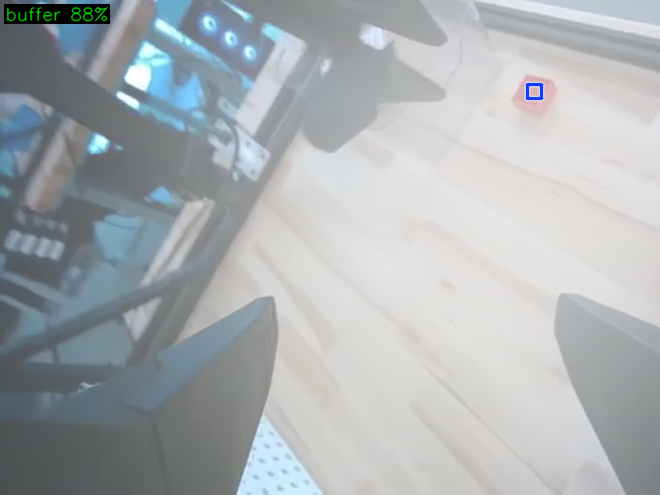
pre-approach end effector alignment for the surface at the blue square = Right by 14 cm / up by 4 cm
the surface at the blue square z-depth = 45 cm
